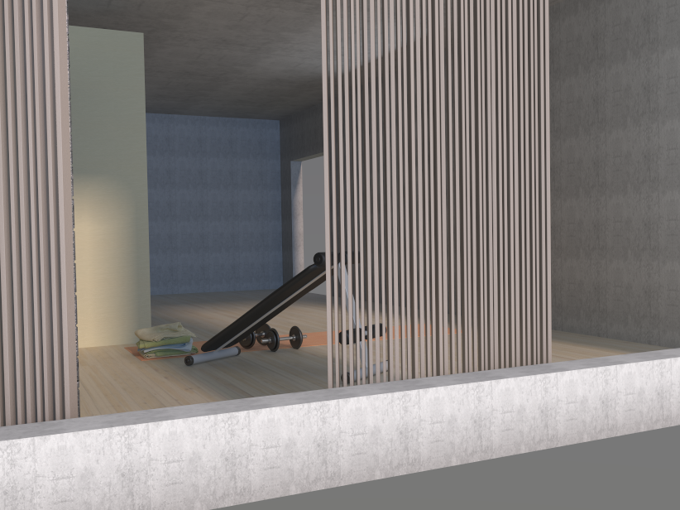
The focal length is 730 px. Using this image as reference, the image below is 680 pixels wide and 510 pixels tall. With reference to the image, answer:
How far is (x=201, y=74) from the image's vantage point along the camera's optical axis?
8.63 metres

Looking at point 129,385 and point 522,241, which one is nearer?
point 522,241

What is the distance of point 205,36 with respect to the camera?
23.0 feet

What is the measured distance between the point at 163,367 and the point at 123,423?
8.45 feet

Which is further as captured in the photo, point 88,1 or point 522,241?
point 88,1

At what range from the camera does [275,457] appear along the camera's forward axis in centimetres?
250

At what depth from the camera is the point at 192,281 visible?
11.5 metres

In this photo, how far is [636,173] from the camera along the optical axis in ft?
18.0

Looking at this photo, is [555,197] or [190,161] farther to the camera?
[190,161]

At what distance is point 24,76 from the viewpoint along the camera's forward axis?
2350 millimetres

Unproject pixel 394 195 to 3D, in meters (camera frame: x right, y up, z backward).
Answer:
(0.22, 0.24, -2.92)

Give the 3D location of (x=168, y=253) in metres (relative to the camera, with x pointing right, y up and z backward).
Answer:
(-2.65, 0.02, -11.31)

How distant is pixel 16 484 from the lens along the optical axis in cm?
214

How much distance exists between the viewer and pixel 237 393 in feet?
13.0

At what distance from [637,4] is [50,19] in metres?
4.52

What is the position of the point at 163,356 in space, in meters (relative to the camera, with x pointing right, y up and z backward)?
(-1.26, -0.72, -5.21)

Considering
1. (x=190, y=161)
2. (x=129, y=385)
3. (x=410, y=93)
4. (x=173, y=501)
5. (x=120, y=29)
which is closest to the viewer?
(x=173, y=501)

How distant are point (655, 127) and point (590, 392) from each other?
116 inches

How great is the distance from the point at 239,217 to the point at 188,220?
83 centimetres

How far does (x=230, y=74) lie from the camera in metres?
8.62

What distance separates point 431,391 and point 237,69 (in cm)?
641

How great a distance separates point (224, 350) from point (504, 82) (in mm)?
2848

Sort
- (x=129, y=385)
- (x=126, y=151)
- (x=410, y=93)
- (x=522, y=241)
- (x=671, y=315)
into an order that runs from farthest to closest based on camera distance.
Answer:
(x=126, y=151)
(x=671, y=315)
(x=129, y=385)
(x=522, y=241)
(x=410, y=93)
